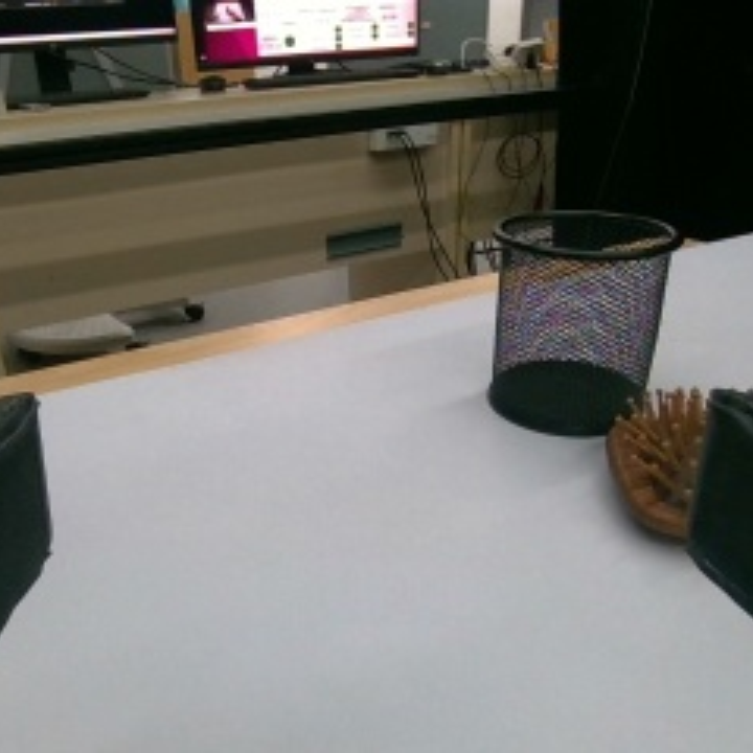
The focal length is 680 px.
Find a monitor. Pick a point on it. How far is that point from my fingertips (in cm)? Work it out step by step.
Where the fingertips would meet: pixel (351, 421), depth: about 11.4 cm
Monitor: pixel (252, 32), depth: about 170.3 cm
Ahead = object depth - fingertip depth = 170.3 - 11.4 = 158.9 cm
Right of the fingertips: about -11.2 cm
Down from the fingertips: about -87.1 cm
Total distance = sqrt(ahead^2 + right^2 + down^2) = sqrt(158.9^2 + (-11.2)^2 + (-87.1)^2) = 181.6 cm
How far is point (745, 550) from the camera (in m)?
0.08
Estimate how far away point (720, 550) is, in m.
0.09
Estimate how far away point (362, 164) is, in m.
1.59
